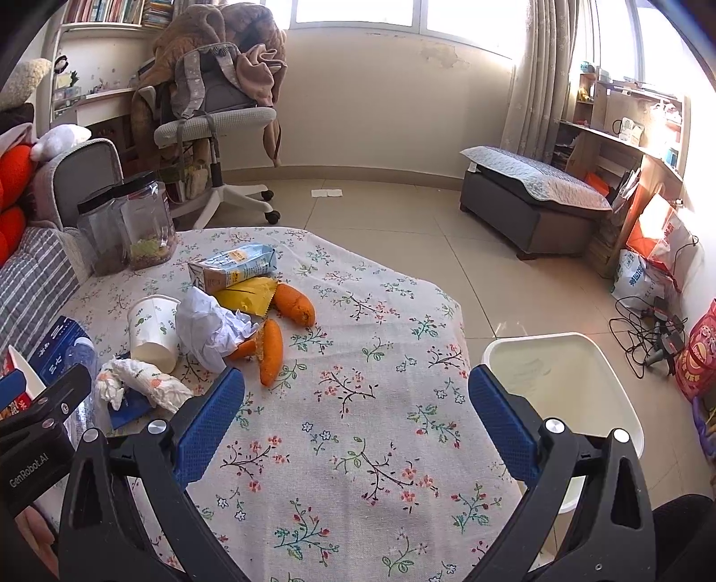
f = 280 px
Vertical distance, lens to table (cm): 22.0
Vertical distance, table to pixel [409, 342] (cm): 0.0
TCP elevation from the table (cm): 11.0
